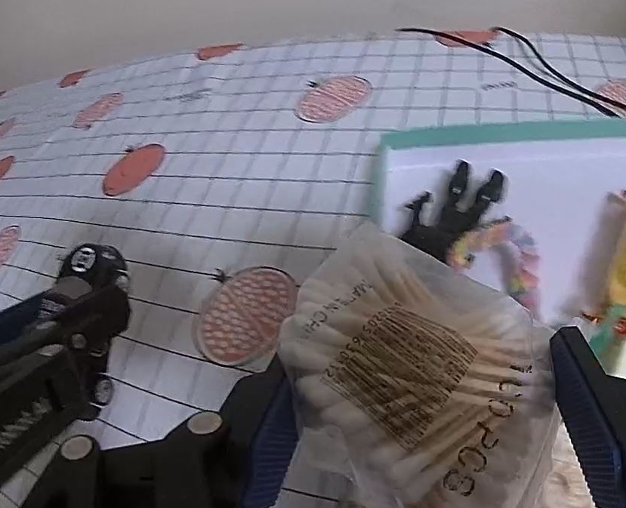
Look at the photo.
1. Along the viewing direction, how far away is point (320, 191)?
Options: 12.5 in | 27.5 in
12.5 in
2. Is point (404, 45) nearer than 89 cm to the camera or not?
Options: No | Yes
Yes
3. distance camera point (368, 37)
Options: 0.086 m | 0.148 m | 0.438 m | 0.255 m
0.438 m
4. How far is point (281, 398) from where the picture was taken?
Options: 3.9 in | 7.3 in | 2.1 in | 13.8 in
3.9 in
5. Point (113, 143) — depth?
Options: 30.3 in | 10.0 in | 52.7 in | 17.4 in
17.4 in
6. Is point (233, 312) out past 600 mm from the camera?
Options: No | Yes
No
